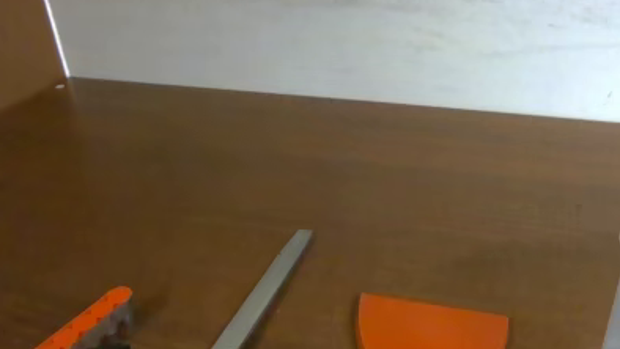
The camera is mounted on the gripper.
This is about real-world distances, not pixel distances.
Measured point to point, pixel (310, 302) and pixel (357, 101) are 0.347 m apart.
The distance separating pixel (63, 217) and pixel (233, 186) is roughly 0.141 m.
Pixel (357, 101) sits 0.639 m from the camera.
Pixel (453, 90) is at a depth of 0.599 m.
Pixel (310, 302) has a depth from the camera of 0.347 m.
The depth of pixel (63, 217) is 0.459 m.
